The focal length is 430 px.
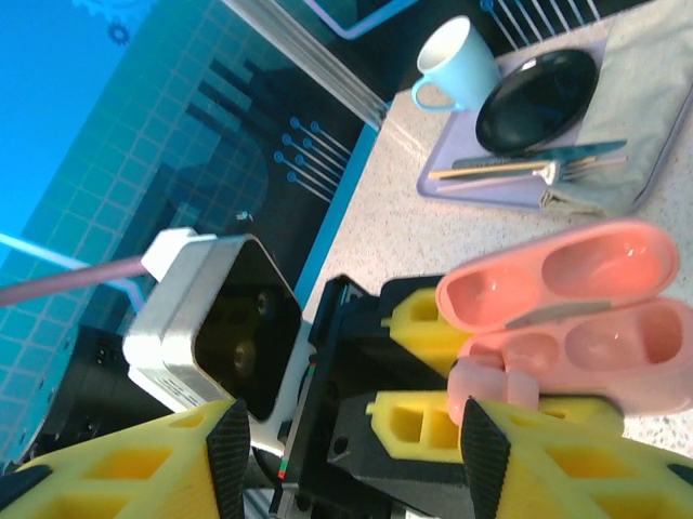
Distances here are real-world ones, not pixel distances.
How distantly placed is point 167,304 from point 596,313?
4.31 inches

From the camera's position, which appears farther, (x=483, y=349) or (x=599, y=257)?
(x=483, y=349)

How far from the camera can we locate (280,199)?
2.548ft

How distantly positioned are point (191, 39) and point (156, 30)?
51 mm

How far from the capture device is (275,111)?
0.761 meters

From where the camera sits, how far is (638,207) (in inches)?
15.17

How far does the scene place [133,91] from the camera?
62.7 cm

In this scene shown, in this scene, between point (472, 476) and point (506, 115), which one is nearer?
point (472, 476)

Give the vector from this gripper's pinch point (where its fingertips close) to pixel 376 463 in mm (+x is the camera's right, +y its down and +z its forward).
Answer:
(6, 21, 24)

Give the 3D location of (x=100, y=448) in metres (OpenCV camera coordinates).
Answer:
(-0.040, 0.030, 0.068)

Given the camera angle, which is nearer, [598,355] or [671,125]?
[598,355]

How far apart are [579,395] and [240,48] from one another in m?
0.769

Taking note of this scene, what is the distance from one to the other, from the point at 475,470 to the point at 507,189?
1.531 feet

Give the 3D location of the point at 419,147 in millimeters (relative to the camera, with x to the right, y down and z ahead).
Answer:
(115, -187, 681)

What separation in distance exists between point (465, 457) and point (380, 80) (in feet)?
2.658

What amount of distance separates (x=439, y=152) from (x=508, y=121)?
11.9 centimetres

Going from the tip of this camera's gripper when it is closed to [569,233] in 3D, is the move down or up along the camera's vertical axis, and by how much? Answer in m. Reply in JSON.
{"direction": "up", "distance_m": 0.042}

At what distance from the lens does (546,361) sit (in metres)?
0.110

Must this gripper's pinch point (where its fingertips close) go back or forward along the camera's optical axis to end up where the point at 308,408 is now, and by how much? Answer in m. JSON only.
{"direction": "forward", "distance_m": 0.047}

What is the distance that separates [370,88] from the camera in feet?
2.736

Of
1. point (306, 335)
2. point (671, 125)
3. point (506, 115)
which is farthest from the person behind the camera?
point (506, 115)

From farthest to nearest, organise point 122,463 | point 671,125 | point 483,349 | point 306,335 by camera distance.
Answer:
point 671,125 > point 306,335 > point 483,349 > point 122,463

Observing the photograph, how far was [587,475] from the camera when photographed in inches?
2.75

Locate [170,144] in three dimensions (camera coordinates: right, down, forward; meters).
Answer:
(-0.278, -0.188, 0.661)

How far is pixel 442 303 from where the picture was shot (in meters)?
0.127

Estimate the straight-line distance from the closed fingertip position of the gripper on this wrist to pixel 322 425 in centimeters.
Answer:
4.9

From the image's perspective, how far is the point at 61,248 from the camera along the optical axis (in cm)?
58.6
